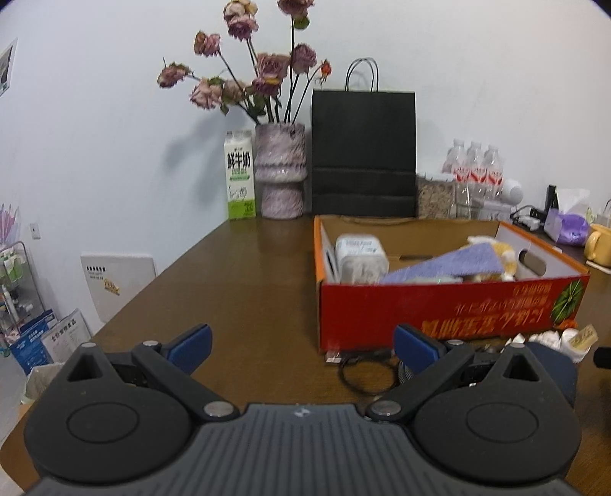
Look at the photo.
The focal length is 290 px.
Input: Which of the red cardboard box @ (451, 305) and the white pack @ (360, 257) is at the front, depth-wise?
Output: The red cardboard box.
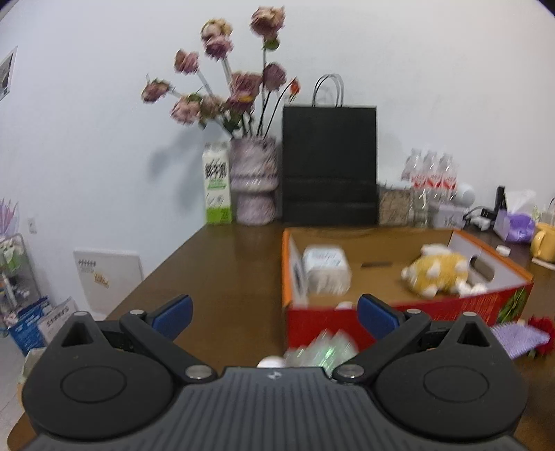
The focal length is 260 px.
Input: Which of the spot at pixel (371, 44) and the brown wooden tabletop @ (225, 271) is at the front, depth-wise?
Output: The brown wooden tabletop @ (225, 271).
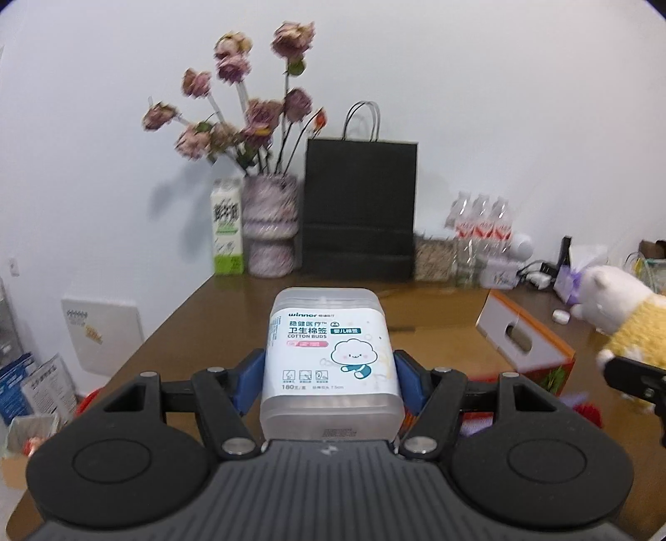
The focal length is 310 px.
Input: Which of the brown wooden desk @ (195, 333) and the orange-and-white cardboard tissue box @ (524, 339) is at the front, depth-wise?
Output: The orange-and-white cardboard tissue box.
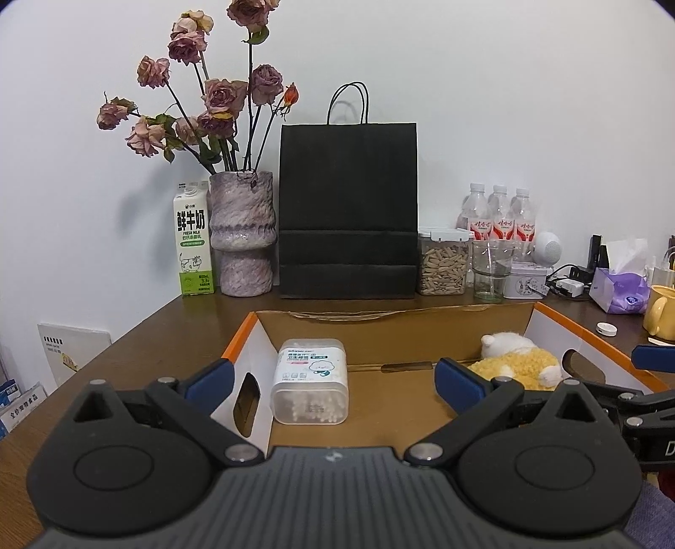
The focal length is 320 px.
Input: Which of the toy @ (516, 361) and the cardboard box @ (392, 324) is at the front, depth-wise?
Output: The toy.
